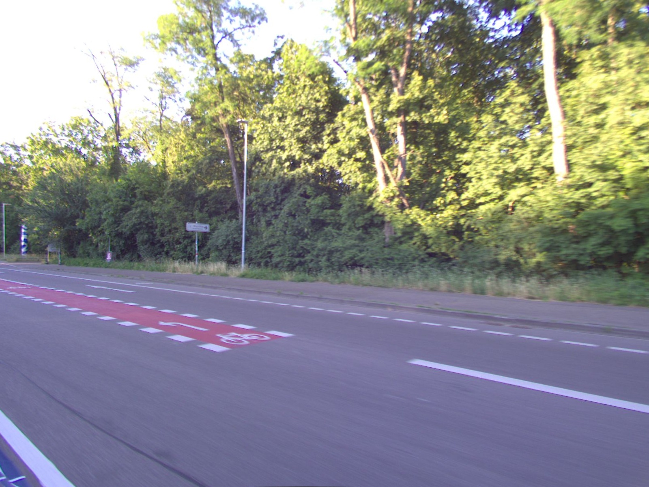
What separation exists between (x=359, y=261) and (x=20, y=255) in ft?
206

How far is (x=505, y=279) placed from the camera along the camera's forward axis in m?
14.9

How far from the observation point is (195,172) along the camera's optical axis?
2870 centimetres

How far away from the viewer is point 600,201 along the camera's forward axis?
13.1m

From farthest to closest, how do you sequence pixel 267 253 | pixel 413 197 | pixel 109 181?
pixel 109 181
pixel 267 253
pixel 413 197

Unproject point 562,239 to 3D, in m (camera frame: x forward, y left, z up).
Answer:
(13.57, -7.75, 0.13)

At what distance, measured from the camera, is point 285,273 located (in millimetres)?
20196

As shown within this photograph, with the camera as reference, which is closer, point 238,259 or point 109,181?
point 238,259

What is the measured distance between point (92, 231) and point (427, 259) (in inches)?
1237

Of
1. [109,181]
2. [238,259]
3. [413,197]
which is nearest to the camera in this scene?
[413,197]

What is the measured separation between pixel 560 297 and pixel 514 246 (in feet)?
10.9

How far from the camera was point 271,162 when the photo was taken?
24840mm

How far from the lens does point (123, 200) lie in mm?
31627

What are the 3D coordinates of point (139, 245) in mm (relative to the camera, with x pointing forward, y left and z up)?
(30596, 14266, -127)

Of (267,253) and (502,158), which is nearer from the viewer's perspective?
(502,158)

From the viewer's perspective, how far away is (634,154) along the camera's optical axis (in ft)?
40.7

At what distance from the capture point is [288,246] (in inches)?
811

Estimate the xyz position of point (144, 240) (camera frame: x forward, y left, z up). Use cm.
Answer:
(2945, 1337, 26)

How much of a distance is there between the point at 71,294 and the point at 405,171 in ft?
47.2

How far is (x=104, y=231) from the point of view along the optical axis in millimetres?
35395

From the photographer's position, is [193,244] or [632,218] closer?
[632,218]

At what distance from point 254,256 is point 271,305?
11639 mm

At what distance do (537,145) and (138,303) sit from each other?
15.7 meters
